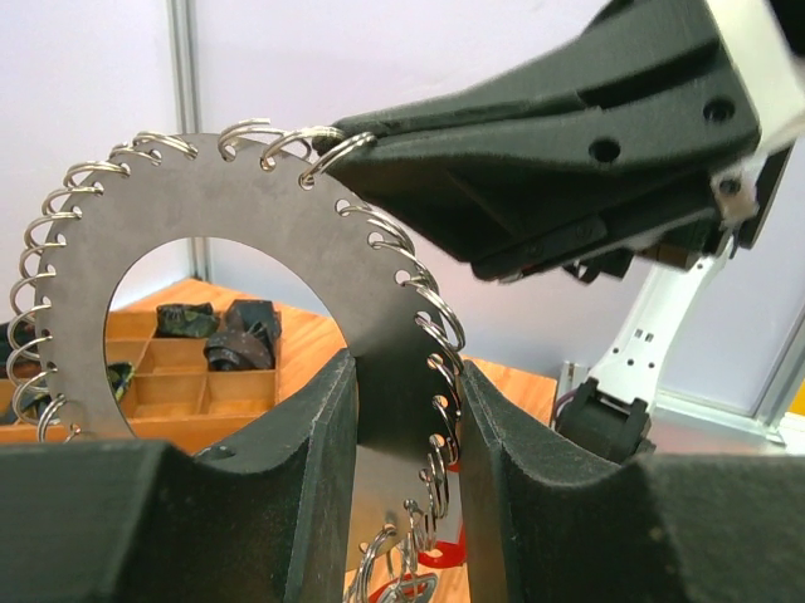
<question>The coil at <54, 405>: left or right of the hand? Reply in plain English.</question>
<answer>The coil at <54, 405>? left.</answer>
